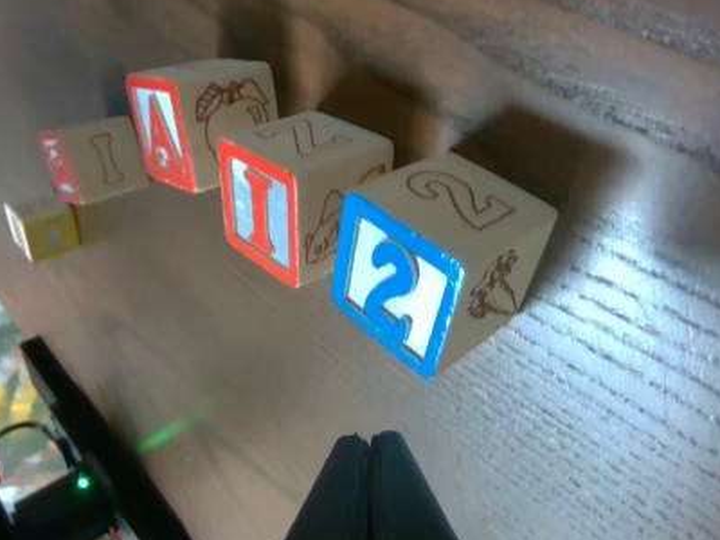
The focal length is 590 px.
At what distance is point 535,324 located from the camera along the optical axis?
12.5 centimetres

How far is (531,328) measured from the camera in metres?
0.126

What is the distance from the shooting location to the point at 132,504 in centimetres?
46.2

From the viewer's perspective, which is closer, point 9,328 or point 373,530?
point 373,530

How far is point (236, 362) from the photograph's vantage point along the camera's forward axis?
25.0 cm

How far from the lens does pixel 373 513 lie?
70mm

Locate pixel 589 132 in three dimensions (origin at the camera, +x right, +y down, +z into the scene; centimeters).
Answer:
(4.0, -2.4, 10.0)

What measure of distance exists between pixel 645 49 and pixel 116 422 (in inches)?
19.50

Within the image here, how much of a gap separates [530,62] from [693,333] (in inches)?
2.19

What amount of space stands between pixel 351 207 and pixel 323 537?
0.194ft

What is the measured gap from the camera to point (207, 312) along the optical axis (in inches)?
9.94

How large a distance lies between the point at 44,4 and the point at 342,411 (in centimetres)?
22.1

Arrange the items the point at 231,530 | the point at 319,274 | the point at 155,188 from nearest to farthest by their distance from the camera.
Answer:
the point at 319,274 < the point at 155,188 < the point at 231,530

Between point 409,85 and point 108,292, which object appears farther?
point 108,292

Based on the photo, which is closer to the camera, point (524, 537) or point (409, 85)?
point (409, 85)

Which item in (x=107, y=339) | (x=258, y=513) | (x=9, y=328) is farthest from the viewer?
(x=9, y=328)

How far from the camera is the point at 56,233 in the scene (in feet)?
1.135

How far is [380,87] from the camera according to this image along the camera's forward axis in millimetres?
131

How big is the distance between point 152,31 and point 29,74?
155 mm

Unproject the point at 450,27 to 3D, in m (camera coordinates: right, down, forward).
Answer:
(0.018, -0.047, 0.112)

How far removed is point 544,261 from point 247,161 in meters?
0.067

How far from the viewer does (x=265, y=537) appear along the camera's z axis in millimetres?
311

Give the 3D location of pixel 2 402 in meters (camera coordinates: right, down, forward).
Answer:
(-0.824, 0.305, 1.342)
